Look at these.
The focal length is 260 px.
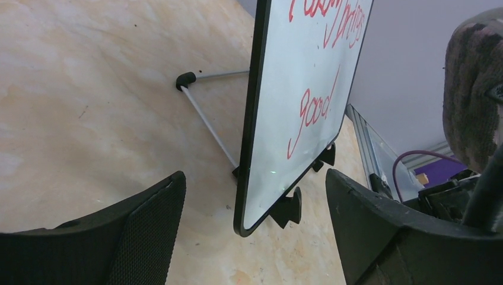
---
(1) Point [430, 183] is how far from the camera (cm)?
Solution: 83.5 cm
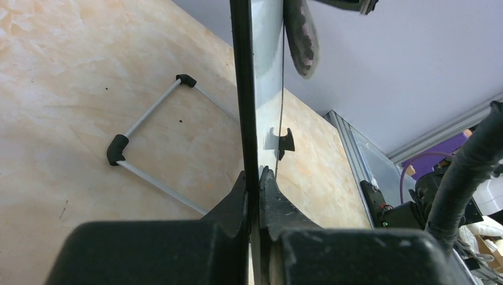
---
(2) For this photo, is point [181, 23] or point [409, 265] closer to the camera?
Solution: Point [409, 265]
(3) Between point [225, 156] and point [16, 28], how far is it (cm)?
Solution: 20.9 cm
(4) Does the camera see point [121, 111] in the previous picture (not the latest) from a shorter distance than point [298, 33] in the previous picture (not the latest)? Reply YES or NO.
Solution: NO
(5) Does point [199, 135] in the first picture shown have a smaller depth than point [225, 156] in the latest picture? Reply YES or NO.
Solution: YES
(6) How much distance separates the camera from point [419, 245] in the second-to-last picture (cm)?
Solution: 6.3 cm
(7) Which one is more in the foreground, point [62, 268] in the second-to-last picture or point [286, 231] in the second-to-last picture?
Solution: Point [62, 268] in the second-to-last picture
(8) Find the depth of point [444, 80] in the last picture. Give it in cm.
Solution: 62.1 cm
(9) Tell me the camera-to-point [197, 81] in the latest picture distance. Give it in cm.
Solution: 33.2 cm
